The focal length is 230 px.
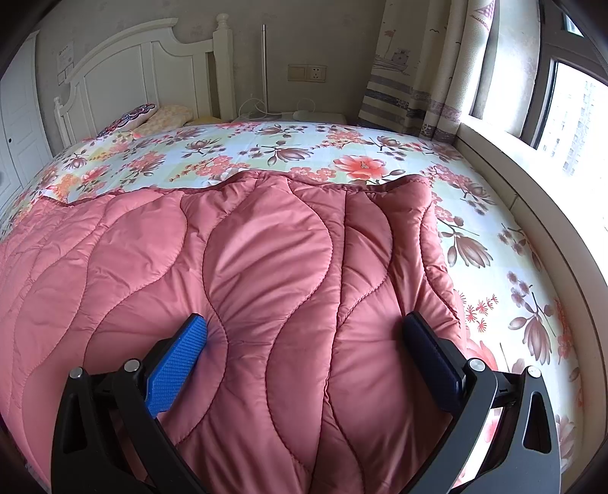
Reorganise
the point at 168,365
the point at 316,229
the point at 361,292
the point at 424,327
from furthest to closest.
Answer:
1. the point at 316,229
2. the point at 361,292
3. the point at 424,327
4. the point at 168,365

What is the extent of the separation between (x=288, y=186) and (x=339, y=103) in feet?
3.503

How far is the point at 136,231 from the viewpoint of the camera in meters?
0.124

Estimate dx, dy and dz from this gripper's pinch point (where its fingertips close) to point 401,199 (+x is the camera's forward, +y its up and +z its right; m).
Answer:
(0.009, 0.069, 0.060)

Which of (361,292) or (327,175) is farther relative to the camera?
(327,175)

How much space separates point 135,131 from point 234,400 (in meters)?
1.111

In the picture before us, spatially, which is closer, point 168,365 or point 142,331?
point 168,365

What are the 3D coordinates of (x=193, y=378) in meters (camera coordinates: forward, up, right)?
(0.084, -0.056, -0.049)

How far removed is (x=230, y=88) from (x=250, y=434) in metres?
1.226

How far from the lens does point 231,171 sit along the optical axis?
0.287 m

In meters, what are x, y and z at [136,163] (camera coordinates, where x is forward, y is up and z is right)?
(0.332, 0.163, -0.315)

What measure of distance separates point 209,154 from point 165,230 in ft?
0.825

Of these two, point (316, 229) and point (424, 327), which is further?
point (316, 229)

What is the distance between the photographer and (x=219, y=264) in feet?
0.393

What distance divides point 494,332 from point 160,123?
123.1 centimetres

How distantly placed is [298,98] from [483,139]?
0.911m

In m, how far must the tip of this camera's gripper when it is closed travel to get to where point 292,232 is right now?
0.047

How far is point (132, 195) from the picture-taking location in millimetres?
146

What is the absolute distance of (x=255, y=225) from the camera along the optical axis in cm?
13.2

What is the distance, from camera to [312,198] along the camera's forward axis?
0.150m

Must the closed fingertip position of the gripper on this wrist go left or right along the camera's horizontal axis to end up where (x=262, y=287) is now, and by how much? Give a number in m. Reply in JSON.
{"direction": "left", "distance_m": 0.022}

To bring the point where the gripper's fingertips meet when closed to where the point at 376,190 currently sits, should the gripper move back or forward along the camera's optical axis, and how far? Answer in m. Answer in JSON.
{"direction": "forward", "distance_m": 0.028}

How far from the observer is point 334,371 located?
0.089 m

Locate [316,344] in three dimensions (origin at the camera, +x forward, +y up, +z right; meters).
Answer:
(0.093, -0.040, 0.005)

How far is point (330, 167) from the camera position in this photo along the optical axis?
29.7 cm

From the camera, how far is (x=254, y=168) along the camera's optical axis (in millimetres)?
292

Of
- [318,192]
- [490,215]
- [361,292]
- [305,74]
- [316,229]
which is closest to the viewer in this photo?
[361,292]
